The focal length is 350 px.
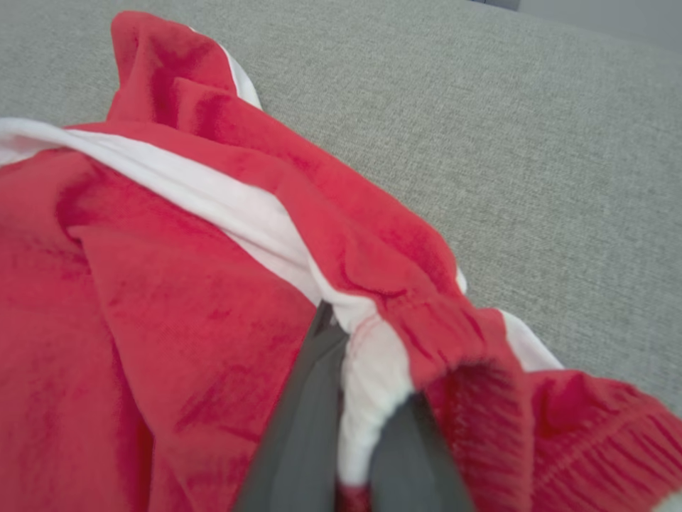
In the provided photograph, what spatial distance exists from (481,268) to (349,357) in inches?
2.90

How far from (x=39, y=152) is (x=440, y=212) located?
0.176 m

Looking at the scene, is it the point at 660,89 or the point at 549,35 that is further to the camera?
the point at 549,35

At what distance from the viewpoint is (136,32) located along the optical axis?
15.5cm

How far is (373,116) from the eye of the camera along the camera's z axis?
16.3cm

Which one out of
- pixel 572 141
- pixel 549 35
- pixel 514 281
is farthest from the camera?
pixel 549 35

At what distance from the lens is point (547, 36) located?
192 millimetres

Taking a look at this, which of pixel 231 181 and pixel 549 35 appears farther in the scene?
pixel 549 35

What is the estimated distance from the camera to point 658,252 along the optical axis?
127 millimetres

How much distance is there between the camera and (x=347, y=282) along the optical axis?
0.090m

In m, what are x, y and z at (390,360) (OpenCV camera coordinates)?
(0.010, 0.020, 0.069)

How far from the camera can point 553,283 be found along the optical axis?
124 millimetres

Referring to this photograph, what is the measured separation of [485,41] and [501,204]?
0.112 m

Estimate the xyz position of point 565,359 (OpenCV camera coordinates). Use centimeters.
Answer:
(7.3, 3.4, 11.3)

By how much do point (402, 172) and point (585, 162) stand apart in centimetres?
7.7

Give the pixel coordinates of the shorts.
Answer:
(97, 319)

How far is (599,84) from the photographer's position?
0.554 feet

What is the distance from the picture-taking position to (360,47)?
0.620ft
